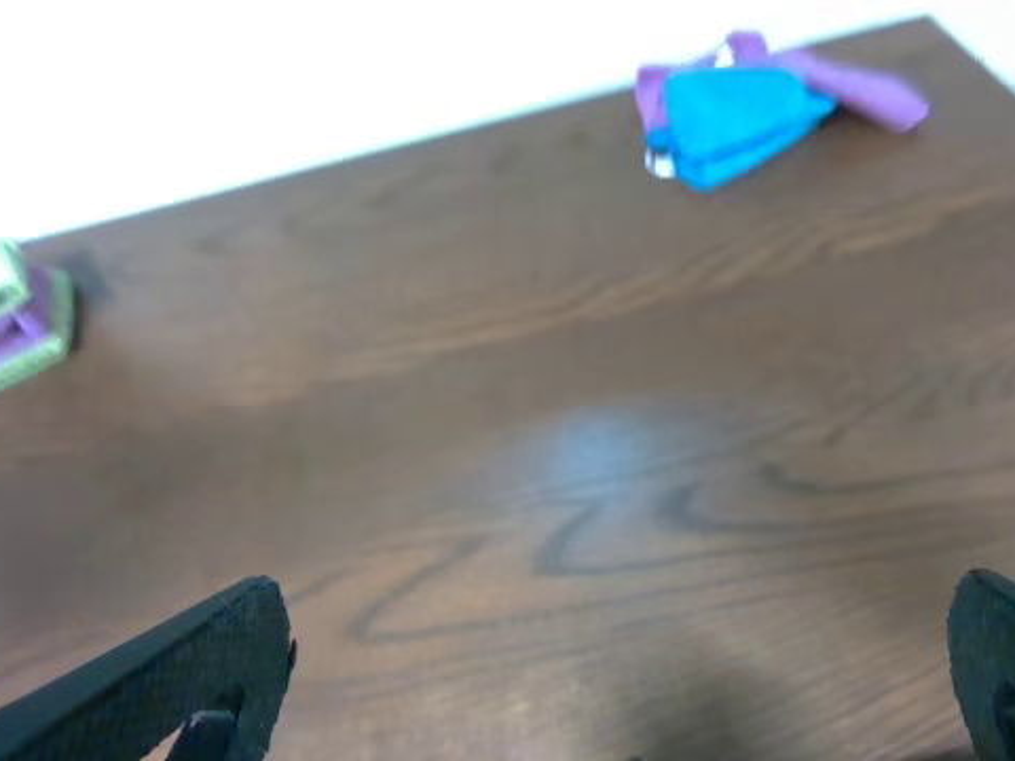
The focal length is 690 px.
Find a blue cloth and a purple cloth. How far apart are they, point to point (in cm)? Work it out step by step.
Blue cloth: at (743, 113), depth ≈ 66.8 cm
Purple cloth: at (874, 94), depth ≈ 67.8 cm
Gap in the image plane ≈ 13.5 cm
Depth gap = 67.8 − 66.8 = 1.0 cm
Distance = √(gap in the image plane² + depth gap²) = √(13.5² + 1.0²) = 13.5 cm
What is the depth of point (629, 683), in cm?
42.5
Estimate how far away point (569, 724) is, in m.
0.417
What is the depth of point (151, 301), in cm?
70.9
